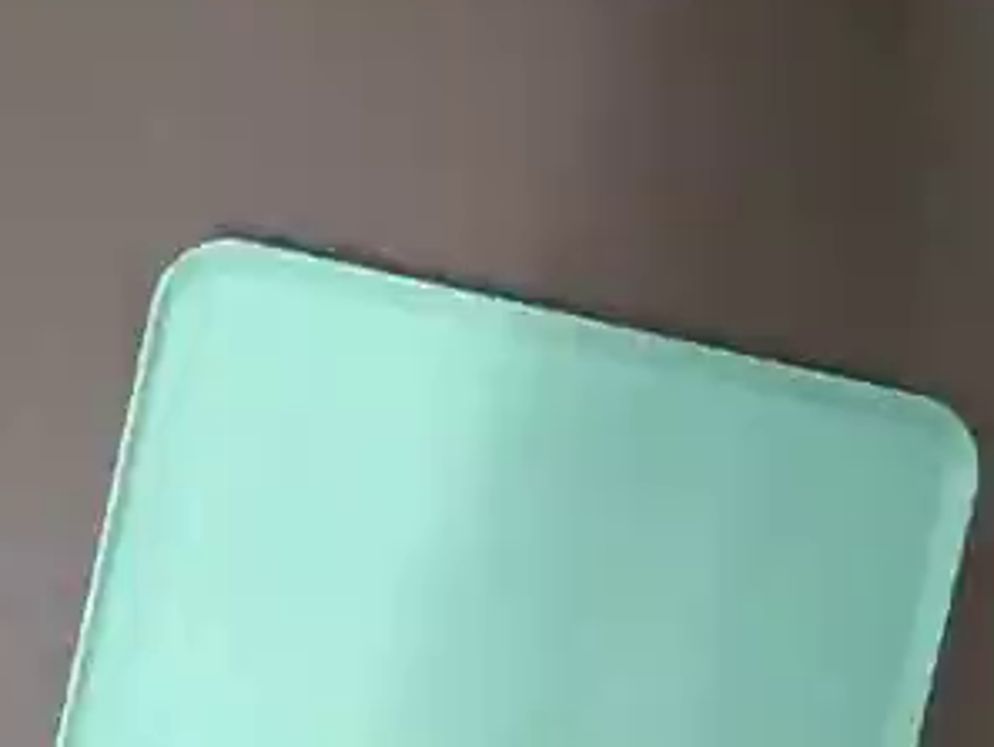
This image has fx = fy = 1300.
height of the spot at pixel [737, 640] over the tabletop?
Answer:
about 0.0 cm
